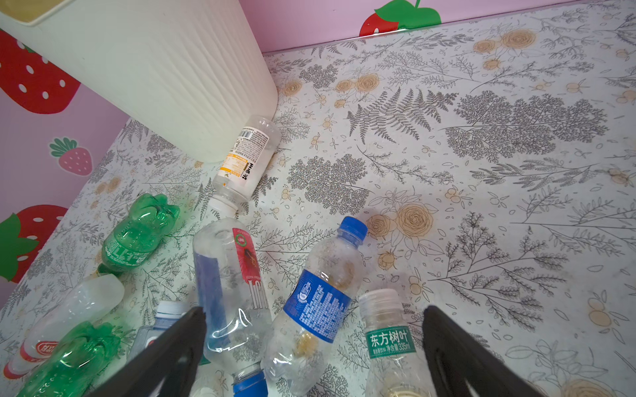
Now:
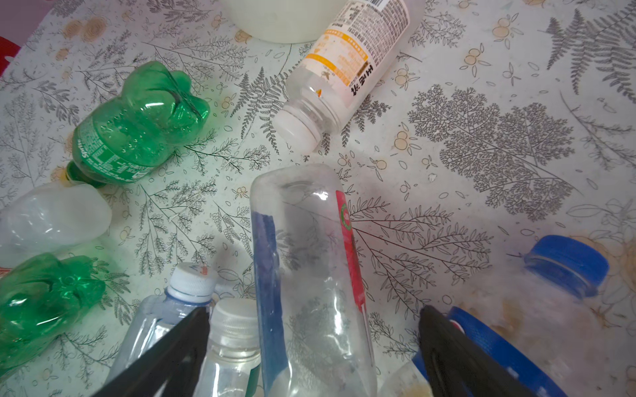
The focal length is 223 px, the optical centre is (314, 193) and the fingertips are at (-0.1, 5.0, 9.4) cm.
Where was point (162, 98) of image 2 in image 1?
[150, 210]
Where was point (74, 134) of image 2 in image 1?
[102, 247]
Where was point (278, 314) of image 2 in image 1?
[215, 309]
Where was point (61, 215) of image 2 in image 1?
[95, 292]
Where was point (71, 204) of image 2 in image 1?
[101, 284]
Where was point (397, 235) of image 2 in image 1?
[288, 246]
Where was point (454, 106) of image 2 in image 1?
[309, 168]
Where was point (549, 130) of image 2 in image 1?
[354, 166]
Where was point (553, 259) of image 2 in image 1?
[344, 229]
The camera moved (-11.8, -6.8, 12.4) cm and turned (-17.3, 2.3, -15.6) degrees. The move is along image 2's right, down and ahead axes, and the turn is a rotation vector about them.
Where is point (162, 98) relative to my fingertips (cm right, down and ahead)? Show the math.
Match in image 1: (150, 210)
Lens distortion: small
Without the rotation = (150, 210) rotated by (17.3, -2.3, 15.6) degrees = (137, 91)
Shift in x = 137 - 162 = -25 px
Pixels from centre = 137 - 314 = -177 px
Depth = (focal length · move right - pixels from centre · move ahead) / shift = (223 · (-11.8) - (-177) · 12.4) / (-25) = (-2631.4 - (-2194.8)) / (-25) = -436.6 / (-25) = 17.5 cm
Right of the camera ≈ -11.9 cm
Down from the camera ≈ -7.0 cm
From the fingertips = (right, down, depth) - fingertips = (-11.9, -7.0, 17.5) - (-0.1, 5.0, 9.4) = (-11.8, -12.0, 8.1) cm
Between the fingers? no
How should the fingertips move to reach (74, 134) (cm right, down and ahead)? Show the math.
Match in image 1: (102, 247)
Lens distortion: small, but non-square pixels can throw off triangulation
Estimated depth ≈ 19.3 cm
Right of the camera ≈ -20.9 cm
Down from the camera ≈ -4.8 cm
From the fingertips = (right, down, depth) - fingertips = (-20.9, -4.8, 19.3) - (-0.1, 5.0, 9.4) = (-20.8, -9.8, 9.9) cm
Between the fingers? no
